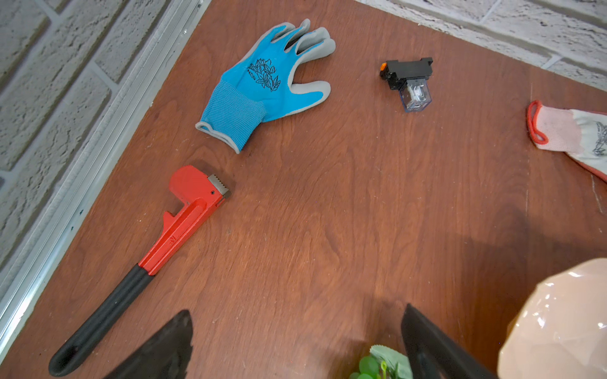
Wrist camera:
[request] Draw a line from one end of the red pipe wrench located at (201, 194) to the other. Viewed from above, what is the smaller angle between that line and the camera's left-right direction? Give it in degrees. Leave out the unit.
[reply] 51
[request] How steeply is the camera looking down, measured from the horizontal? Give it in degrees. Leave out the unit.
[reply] 72
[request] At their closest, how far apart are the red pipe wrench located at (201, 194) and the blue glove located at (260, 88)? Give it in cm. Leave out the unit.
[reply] 3.8
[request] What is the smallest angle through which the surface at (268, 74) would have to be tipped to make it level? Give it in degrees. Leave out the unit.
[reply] 12
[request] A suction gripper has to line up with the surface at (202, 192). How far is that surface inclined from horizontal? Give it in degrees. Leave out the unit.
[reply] 2
